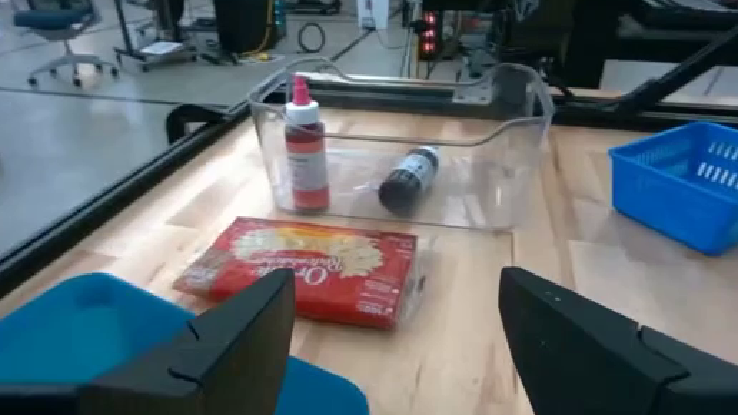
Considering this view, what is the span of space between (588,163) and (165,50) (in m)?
4.328

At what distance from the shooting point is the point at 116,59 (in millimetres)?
4146

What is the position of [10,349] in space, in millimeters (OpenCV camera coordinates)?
(-176, 70, 222)

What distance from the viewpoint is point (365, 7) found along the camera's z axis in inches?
202.70

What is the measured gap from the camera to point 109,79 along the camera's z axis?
3.854m

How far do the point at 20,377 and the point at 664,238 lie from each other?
0.459 m

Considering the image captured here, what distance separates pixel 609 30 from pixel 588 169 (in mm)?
525

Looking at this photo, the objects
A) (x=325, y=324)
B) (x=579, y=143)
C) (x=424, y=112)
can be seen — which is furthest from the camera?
(x=424, y=112)

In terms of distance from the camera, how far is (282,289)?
0.091m

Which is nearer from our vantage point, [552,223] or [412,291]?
[412,291]

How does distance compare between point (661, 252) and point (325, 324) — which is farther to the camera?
point (661, 252)

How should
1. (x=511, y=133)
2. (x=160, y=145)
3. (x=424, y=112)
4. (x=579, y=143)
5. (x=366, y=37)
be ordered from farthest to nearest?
(x=366, y=37)
(x=160, y=145)
(x=424, y=112)
(x=579, y=143)
(x=511, y=133)

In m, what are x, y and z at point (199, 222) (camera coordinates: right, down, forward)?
(-0.154, 0.014, 0.417)

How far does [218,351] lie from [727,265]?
1.388 feet

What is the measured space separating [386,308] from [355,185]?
0.453ft

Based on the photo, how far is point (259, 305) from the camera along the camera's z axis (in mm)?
82

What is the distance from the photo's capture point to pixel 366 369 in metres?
0.277

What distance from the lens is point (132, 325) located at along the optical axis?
0.251 m

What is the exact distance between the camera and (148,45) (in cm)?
424.6

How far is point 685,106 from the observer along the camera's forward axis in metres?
0.612

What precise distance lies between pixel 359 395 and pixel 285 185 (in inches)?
9.99

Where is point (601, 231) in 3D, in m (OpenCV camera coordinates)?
(0.201, 0.020, 0.405)

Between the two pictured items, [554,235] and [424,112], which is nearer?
[554,235]
